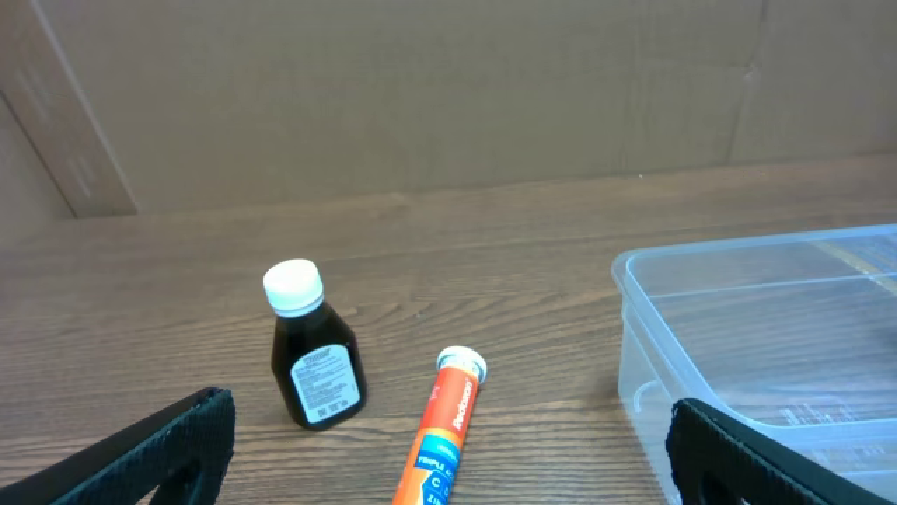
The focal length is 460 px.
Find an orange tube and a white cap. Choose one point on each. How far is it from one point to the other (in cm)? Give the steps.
Orange tube: at (435, 458), depth ≈ 24.0 cm
White cap: at (295, 286), depth ≈ 25.1 cm
Offset across the image ≈ 11.9 cm
Depth offset = 25.1 − 24.0 = 1.1 cm
Total distance = √(offset across the image² + depth offset²) = √(11.9² + 1.1²) = 12.0 cm
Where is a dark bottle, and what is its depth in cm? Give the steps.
Position in the image: (316, 359)
Opposite edges: (272, 352), (351, 333)
Span in pixels = √((351 − 272)² + (352 − 333)²) = 81 px
Actual span ≈ 4.7 cm
Depth = focal length × actual span ÷ span in pixels = 460 × 4.7 ÷ 81 = 26.7 cm
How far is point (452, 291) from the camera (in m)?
0.415
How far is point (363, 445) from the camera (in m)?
0.282
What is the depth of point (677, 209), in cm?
51.2
